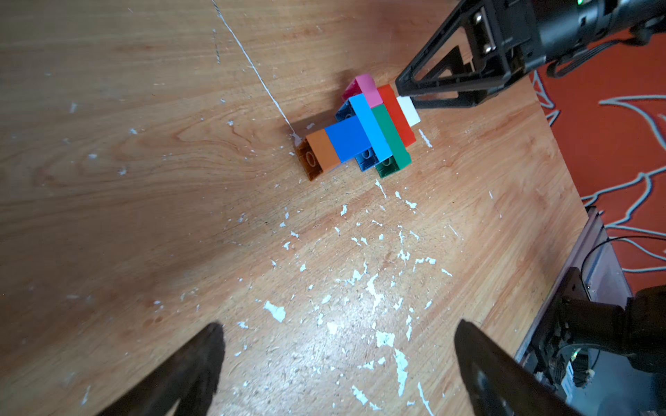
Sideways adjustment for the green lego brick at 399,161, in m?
right: 0.061 meters
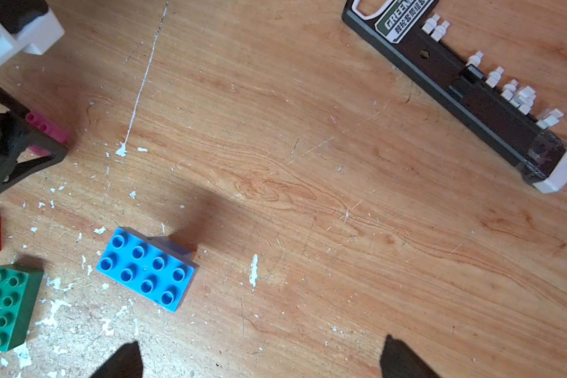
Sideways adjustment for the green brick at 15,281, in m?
left: 0.221 meters
